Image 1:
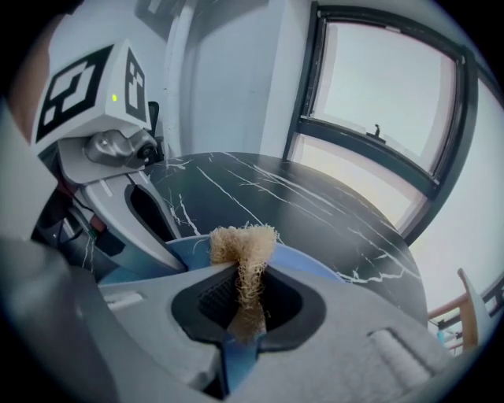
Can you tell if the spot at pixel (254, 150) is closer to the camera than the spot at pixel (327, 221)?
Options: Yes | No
No
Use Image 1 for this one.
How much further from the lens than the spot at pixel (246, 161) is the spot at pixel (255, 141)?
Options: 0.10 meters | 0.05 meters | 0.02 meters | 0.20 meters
0.10 meters
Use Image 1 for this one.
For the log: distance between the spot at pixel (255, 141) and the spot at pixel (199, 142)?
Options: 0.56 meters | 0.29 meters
0.56 meters
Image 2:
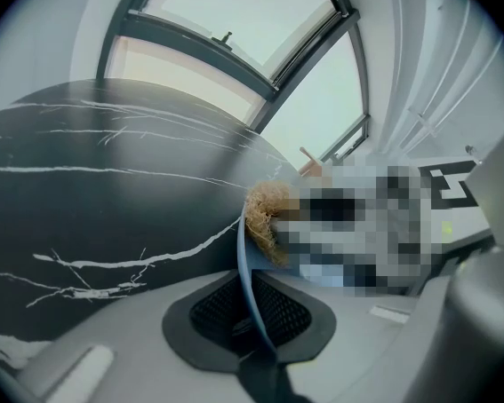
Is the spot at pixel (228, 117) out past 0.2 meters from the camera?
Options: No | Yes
Yes
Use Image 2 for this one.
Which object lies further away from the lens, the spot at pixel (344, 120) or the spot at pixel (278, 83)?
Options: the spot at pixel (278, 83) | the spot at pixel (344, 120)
the spot at pixel (344, 120)
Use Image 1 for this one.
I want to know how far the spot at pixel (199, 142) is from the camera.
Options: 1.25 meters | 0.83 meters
0.83 meters
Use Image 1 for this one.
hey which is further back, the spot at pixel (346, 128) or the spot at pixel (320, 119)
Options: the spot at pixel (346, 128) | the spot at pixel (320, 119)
the spot at pixel (320, 119)
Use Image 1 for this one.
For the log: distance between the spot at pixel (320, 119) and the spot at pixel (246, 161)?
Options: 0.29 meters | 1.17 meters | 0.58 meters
0.58 meters
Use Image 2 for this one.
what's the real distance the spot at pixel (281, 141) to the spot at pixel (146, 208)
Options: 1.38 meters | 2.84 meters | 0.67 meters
1.38 meters
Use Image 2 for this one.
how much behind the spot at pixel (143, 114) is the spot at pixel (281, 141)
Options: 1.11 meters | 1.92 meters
1.11 meters
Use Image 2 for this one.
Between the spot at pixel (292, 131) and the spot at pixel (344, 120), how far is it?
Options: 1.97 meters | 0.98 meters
0.98 meters
